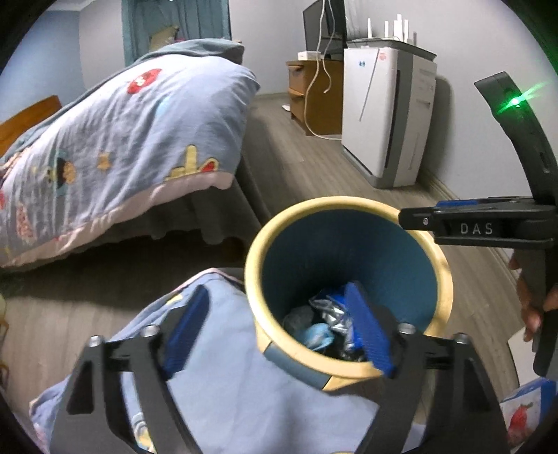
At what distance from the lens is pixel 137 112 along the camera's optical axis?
26.7 cm

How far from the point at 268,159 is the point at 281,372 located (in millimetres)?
1006

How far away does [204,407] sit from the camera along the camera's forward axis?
15.2cm

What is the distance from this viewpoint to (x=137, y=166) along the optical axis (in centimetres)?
27.3

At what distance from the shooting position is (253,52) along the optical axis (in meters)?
1.999

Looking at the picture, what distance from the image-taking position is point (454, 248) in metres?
0.554

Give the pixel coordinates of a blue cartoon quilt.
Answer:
[122,132]

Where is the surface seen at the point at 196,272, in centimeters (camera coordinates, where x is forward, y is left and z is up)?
(56.5, 23.1, -11.6)

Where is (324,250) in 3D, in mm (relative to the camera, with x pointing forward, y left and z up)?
(370, -79, -34)

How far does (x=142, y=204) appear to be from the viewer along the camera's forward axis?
292 millimetres

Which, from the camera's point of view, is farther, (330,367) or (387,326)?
(330,367)

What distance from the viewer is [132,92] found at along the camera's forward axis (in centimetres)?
26.9

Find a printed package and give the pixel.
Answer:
[523,412]

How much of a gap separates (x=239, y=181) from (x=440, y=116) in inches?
32.89

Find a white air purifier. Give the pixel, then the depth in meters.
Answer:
(387, 115), 0.604 meters

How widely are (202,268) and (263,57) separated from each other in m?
2.736

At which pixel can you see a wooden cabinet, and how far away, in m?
(310, 94), 1.067 m

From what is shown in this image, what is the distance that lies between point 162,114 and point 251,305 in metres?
0.288

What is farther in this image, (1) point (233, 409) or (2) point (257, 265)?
(2) point (257, 265)

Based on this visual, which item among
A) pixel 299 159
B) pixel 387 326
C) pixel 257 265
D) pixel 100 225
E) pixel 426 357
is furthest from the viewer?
pixel 299 159

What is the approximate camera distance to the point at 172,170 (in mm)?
253

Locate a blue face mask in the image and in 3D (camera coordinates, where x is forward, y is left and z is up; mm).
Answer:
[315, 334], at (332, -62, -177)
